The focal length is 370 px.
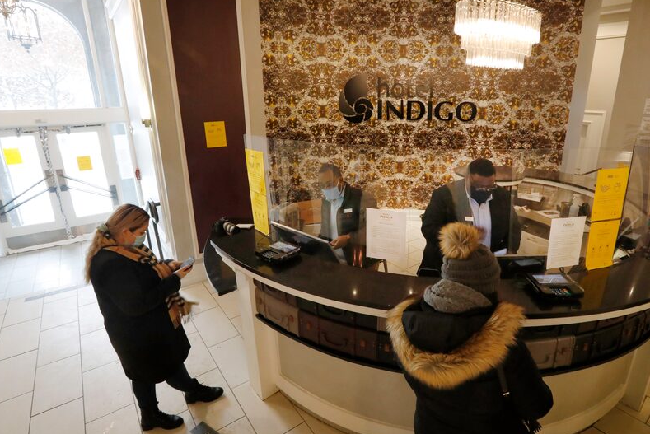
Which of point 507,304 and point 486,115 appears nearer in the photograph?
point 507,304

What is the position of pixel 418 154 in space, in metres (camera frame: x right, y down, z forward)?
(1.35, -0.91, 5.41)

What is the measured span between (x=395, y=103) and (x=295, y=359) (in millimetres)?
4050

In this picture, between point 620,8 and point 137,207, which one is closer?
point 137,207

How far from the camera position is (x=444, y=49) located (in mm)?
4990

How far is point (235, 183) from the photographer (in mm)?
4021

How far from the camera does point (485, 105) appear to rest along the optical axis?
5.11 m

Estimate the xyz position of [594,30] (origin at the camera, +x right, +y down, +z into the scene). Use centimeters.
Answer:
(322, -223, 449)

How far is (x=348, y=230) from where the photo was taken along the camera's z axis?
6.95 feet

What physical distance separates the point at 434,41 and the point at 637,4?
208 cm

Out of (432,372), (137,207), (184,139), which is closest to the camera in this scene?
(432,372)

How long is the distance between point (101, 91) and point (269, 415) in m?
5.32

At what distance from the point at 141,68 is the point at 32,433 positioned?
2974 mm

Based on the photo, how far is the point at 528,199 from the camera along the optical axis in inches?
84.3

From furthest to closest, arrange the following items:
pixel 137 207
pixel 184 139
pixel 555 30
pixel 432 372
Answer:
pixel 555 30 > pixel 184 139 > pixel 137 207 > pixel 432 372

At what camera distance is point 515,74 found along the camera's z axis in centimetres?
491

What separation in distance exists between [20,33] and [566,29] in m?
6.42

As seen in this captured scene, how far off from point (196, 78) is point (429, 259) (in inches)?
108

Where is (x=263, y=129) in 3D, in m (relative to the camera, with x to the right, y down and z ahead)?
(-0.75, -1.05, 4.48)

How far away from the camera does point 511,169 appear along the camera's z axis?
210cm

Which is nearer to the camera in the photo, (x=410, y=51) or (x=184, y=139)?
(x=184, y=139)

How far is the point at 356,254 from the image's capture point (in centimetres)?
207

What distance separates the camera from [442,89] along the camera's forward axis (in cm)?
513
